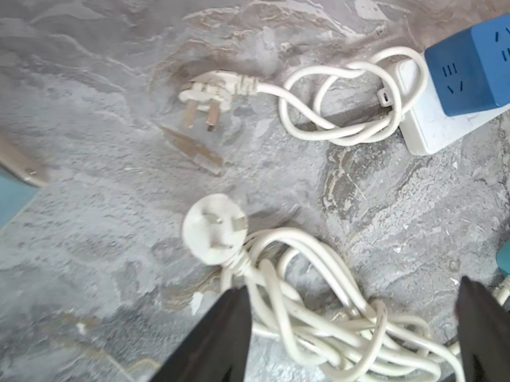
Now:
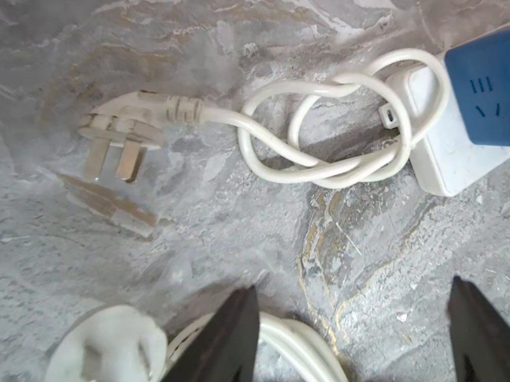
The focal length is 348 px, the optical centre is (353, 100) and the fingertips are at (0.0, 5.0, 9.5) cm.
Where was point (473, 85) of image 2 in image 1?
[444, 70]
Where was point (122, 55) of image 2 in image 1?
[201, 48]
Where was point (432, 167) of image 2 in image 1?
[417, 132]
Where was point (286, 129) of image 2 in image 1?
[311, 103]
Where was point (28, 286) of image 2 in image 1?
[140, 202]
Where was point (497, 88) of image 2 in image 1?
[460, 71]
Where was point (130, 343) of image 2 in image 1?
[228, 216]
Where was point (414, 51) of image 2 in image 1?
[403, 48]
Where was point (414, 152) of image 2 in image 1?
[404, 122]
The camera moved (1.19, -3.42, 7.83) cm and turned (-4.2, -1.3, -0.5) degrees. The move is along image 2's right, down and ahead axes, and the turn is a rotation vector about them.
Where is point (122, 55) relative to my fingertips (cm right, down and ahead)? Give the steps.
In image 1: (201, 48)
Lens distortion: small
With the camera's turn undone = (201, 48) rotated by (4.2, 1.3, 0.5) degrees = (209, 21)
Parallax in x = 209 − 122 = 87 px
Pixels from centre = 209 − 353 = -144 px
Depth = (focal length × move right − pixels from centre × move ahead) ÷ parallax = (348 × 1.19 − (-144) × 7.83) ÷ 87 = (414.12 − (-1127.52)) ÷ 87 = 1541.64 ÷ 87 = 17.7 cm
Right of the camera = (x − centre x) × depth ÷ focal length = (122 − 353) × 17.7 ÷ 348 = -11.7 cm
Down from the camera = (y − centre y) × depth ÷ focal length = (55 − 100) × 17.7 ÷ 348 = -2.3 cm
From the fingertips = (right, down, depth) − fingertips = (-11.7, -2.3, 17.7) − (0.0, 5.0, 9.5) = (-11.7, -7.3, 8.2) cm
Would closing now pinch that exact spot? no
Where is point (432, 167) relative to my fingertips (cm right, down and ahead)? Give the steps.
In image 1: (417, 132)
Lens distortion: small
With the camera's turn undone = (417, 132) rotated by (4.2, 1.3, 0.5) degrees = (425, 107)
Parallax in y = 107 − 167 = -60 px
Pixels from centre = 107 − 100 = 7 px
Depth = (focal length × move down − pixels from centre × move ahead) ÷ parallax = (348 × (-3.42) − 7 × 7.83) ÷ (-60) = (-1190.16 − 54.81) ÷ (-60) = -1244.97 ÷ (-60) = 20.7 cm
Right of the camera ≈ 4.7 cm
Down from the camera ≈ 3.7 cm
From the fingertips = (right, down, depth) − fingertips = (4.7, 3.7, 20.7) − (0.0, 5.0, 9.5) = (4.7, -1.3, 11.2) cm
Would closing now pinch that exact spot? no
